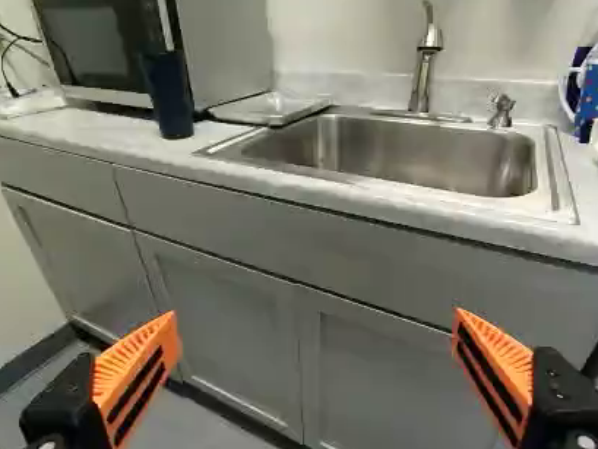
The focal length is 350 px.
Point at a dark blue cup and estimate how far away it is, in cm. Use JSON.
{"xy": [167, 95], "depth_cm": 71.8}
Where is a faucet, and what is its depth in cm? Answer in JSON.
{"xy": [423, 59], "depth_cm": 82.8}
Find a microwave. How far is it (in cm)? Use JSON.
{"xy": [155, 32], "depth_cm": 76.7}
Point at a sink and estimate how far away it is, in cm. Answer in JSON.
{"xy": [417, 155], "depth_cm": 89.2}
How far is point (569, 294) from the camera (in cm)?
43.2
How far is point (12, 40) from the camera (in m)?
1.007
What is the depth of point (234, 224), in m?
0.656
